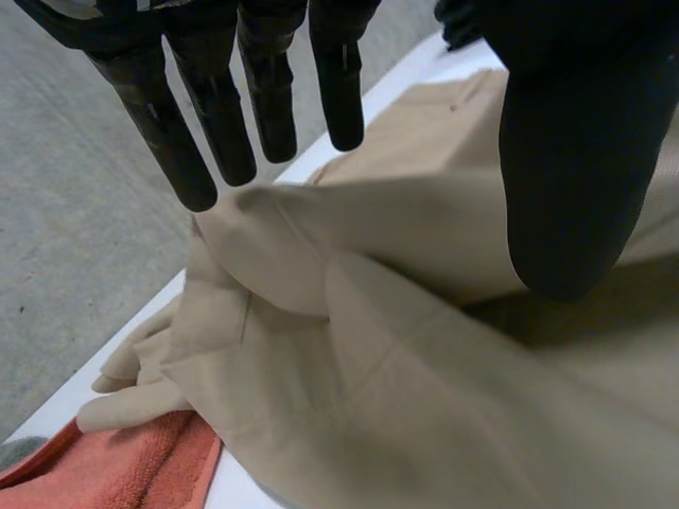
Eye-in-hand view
(1) For my depth test, please say which of the spot at column 138, row 434 and the spot at column 17, row 319 is the farther object.
Solution: the spot at column 17, row 319
(2) Which is at a greater distance from the camera, the spot at column 187, row 466 or the spot at column 25, row 238?
Solution: the spot at column 25, row 238
(3) Need depth of the spot at column 111, row 441 from the camera.
Solution: approximately 10.3 in
(4) please estimate depth for the spot at column 100, row 209
Solution: approximately 21.5 in
(5) Could you estimate how far the spot at column 24, row 397 is from the camera?
Solution: approximately 19.8 in
(6) What is the true 3D distance from the spot at column 24, row 397 to the spot at column 111, row 441?
Solution: approximately 13.6 in
